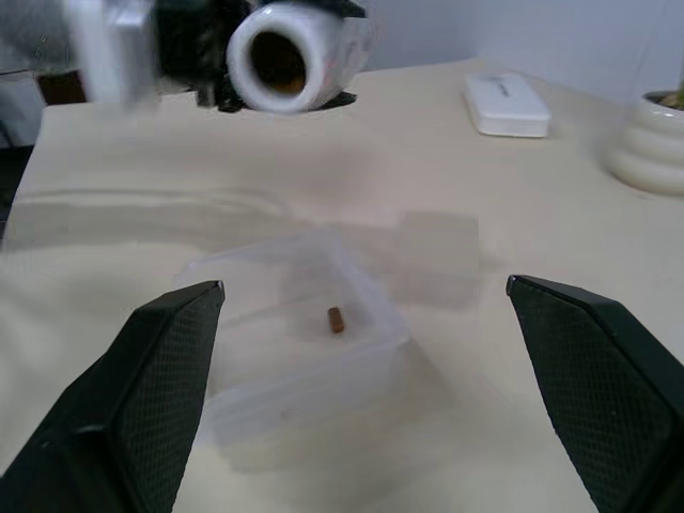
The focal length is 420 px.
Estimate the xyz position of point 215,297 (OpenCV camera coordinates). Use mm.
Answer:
(-28, 10, 98)

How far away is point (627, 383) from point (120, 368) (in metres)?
0.076

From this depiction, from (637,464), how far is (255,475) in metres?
0.159

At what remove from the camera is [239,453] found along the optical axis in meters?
0.188

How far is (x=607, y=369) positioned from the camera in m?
0.067

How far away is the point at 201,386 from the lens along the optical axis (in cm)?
8.5

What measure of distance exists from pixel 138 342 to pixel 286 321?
0.624 feet

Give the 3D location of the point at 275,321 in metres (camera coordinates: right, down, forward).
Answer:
(-0.037, 0.039, 0.255)

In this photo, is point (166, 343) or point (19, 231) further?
point (19, 231)

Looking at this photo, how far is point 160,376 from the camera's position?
66 millimetres

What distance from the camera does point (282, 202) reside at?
14.73 inches

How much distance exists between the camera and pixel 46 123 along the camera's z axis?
529mm

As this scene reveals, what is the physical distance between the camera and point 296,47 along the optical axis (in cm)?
12.3

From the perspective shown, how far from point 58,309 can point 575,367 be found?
29.2cm

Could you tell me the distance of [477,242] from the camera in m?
0.324

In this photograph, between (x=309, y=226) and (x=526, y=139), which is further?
(x=526, y=139)

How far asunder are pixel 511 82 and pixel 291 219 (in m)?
0.415

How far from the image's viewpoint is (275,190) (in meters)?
0.390

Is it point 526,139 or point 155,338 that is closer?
point 155,338

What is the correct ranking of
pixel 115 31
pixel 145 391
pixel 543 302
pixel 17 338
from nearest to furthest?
pixel 145 391, pixel 543 302, pixel 115 31, pixel 17 338

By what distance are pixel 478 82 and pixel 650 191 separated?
278 millimetres

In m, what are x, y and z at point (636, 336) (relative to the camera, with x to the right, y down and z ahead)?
(0.049, 0.013, 0.067)

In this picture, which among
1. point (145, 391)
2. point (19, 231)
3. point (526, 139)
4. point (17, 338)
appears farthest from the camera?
point (526, 139)
